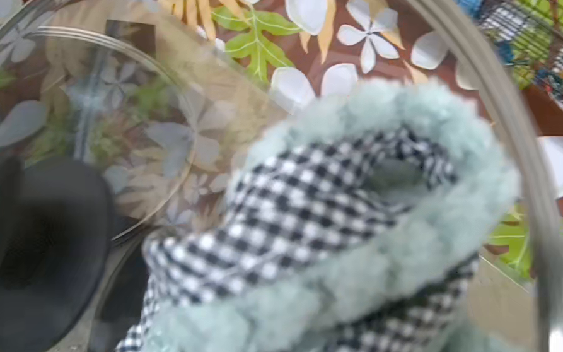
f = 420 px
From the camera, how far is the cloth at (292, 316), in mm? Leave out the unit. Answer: 64
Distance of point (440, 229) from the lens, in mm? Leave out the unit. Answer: 65
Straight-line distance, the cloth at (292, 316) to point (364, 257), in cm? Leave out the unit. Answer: 1.4
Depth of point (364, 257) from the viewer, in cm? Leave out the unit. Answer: 6.5
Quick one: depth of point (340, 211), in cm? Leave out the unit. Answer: 6.7
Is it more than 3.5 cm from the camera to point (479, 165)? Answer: yep
